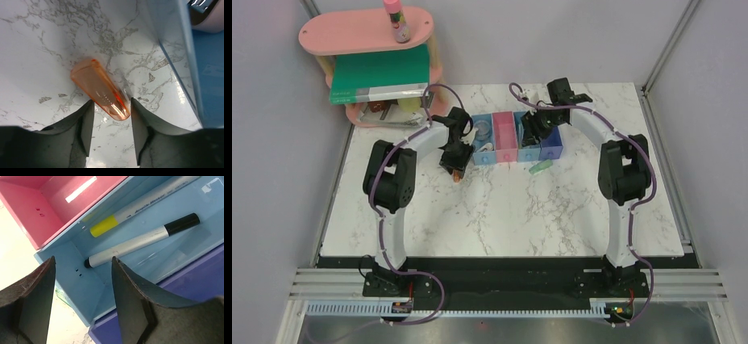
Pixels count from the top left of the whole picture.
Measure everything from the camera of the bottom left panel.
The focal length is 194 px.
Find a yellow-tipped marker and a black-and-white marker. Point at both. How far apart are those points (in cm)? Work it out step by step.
Yellow-tipped marker: pixel (151, 199), depth ~ 19.5 cm
Black-and-white marker: pixel (141, 241), depth ~ 19.9 cm
Gap in the image plane ~ 4.4 cm
Depth gap = 19.9 - 19.5 = 0.4 cm
Total distance = sqrt(gap in the image plane**2 + depth gap**2) = sqrt(4.4**2 + 0.4**2) = 4.4 cm
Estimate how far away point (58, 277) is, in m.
0.160
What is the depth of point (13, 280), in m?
0.262
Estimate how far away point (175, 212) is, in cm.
19.3
